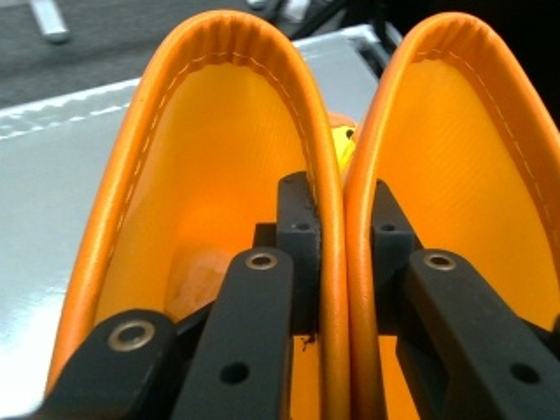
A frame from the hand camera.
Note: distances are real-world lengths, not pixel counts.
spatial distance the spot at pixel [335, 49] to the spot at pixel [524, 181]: 36.2 centimeters
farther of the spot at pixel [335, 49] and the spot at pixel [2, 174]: The spot at pixel [335, 49]
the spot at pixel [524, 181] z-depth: 16.6 centimeters
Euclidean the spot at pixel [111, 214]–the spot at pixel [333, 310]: 5.5 centimeters
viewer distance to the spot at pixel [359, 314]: 8.0 centimeters
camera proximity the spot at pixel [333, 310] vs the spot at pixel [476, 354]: The spot at pixel [476, 354]
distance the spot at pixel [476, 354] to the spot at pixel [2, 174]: 37.0 centimeters
